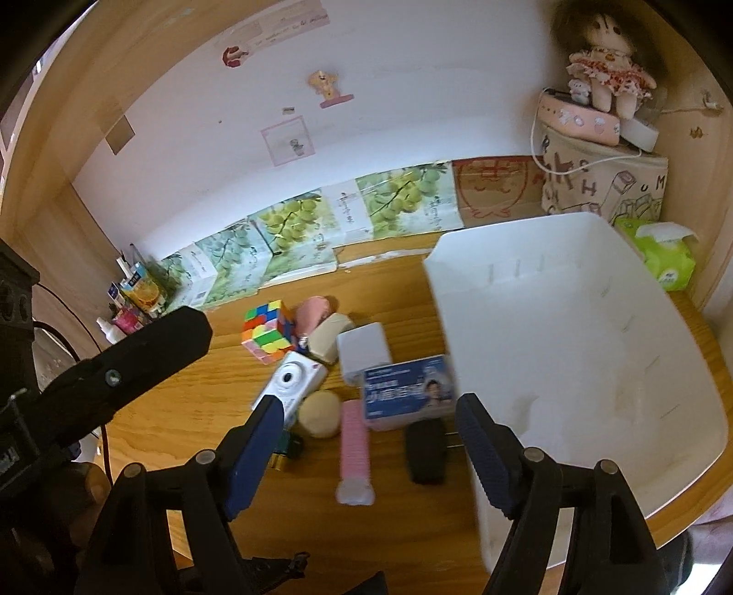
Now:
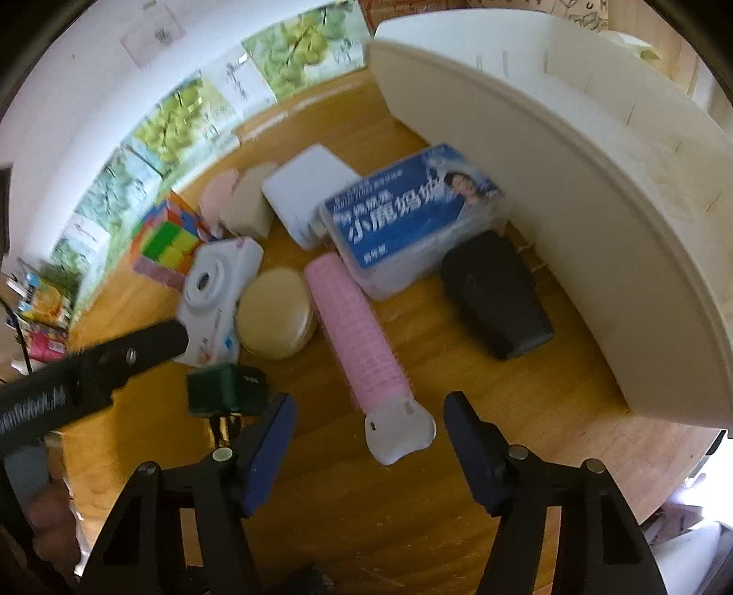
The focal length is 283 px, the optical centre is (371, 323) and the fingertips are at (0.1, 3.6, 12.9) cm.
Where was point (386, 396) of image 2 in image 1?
[355, 476]
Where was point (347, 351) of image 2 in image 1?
[346, 450]
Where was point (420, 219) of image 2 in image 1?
[403, 404]
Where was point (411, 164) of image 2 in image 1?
[416, 366]
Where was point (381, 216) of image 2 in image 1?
[387, 395]
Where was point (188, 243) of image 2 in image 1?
[283, 345]
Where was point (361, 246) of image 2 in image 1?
[371, 406]
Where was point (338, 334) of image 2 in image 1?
[345, 441]
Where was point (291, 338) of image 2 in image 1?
[324, 430]
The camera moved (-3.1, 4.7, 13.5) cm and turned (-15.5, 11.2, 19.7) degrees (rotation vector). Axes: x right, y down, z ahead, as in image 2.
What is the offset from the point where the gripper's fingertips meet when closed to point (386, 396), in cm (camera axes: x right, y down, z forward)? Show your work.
Match in image 1: (355, 476)
Lens distortion: too large to triangulate
Depth ≈ 11.0 cm
Right of the camera = (x − centre x) × depth ÷ focal length = (386 − 371) × 11.0 ÷ 283 = 0.6 cm
Down from the camera = (y − centre y) × depth ÷ focal length = (396 − 323) × 11.0 ÷ 283 = 2.8 cm
Offset = (right, down, depth) − fingertips = (0.6, 2.8, 11.0) − (0.1, 3.6, 12.9) = (0.5, -0.8, -1.9) cm
Between the fingers? maybe
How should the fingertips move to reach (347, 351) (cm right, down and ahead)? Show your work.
Match in image 1: (346, 450)
Lens distortion: too large to triangulate
Depth ≈ 12.2 cm
Right of the camera = (x − centre x) × depth ÷ focal length = (347 − 371) × 12.2 ÷ 283 = -1.0 cm
Down from the camera = (y − centre y) × depth ÷ focal length = (351 − 323) × 12.2 ÷ 283 = 1.2 cm
Offset = (right, down, depth) − fingertips = (-1.0, 1.2, 12.2) − (0.1, 3.6, 12.9) = (-1.1, -2.4, -0.7) cm
Between the fingers? no
